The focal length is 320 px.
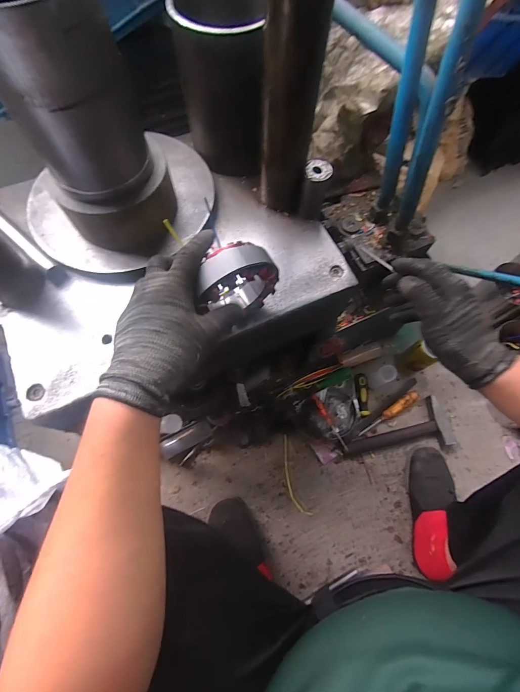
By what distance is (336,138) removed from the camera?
57.8 cm

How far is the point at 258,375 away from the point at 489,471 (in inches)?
23.77

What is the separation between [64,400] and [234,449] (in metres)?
0.466

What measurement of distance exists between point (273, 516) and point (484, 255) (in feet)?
3.234

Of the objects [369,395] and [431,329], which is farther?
[369,395]

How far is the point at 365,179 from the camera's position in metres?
0.642

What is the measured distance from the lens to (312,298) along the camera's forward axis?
44.4 centimetres

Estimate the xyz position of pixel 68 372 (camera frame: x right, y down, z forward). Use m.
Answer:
(-0.237, 0.033, 0.400)

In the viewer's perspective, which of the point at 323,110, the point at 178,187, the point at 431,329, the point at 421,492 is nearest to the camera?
the point at 431,329

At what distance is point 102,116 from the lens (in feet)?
1.054

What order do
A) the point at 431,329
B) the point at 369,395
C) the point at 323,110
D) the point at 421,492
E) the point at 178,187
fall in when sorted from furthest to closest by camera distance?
the point at 369,395 > the point at 421,492 > the point at 323,110 > the point at 178,187 > the point at 431,329

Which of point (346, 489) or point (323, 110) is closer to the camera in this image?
point (323, 110)

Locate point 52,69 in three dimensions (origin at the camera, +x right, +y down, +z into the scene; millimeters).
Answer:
(-167, -223, 261)

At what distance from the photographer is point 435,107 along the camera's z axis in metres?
0.391

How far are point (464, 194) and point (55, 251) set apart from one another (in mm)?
1225

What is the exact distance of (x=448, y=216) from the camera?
1.042 metres

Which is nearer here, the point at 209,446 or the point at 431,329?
the point at 431,329

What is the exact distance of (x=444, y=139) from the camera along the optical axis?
958 mm

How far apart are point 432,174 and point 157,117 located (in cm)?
75.2

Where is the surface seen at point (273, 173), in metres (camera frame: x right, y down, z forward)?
(0.019, -0.239, 0.448)

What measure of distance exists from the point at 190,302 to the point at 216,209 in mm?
235

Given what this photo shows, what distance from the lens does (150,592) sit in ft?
0.871

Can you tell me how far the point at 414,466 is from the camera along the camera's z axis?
74.4 cm
